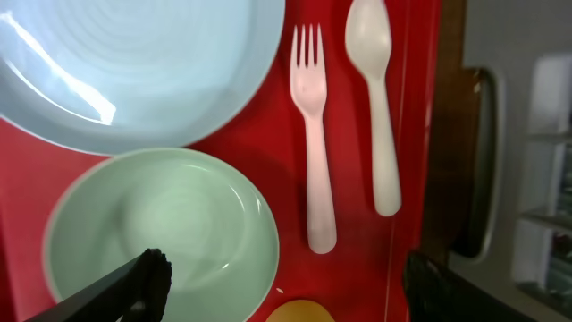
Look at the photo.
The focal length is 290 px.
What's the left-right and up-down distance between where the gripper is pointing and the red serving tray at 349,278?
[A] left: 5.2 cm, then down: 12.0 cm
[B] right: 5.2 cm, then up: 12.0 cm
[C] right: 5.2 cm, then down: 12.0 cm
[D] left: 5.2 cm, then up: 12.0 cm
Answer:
[C] right: 5.2 cm, then down: 12.0 cm
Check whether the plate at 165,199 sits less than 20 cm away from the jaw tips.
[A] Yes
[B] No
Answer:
[A] Yes
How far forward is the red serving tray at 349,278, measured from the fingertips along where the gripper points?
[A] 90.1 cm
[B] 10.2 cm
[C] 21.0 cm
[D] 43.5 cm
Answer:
[B] 10.2 cm
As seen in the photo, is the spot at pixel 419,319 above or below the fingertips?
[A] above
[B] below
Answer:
[B] below
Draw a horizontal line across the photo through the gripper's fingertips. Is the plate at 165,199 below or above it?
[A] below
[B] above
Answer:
[B] above
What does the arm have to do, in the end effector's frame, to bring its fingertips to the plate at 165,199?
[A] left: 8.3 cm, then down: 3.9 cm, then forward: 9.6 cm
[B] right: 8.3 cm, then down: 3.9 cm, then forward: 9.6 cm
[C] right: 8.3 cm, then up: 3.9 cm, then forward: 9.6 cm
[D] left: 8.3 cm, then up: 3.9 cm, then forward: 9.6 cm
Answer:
[A] left: 8.3 cm, then down: 3.9 cm, then forward: 9.6 cm
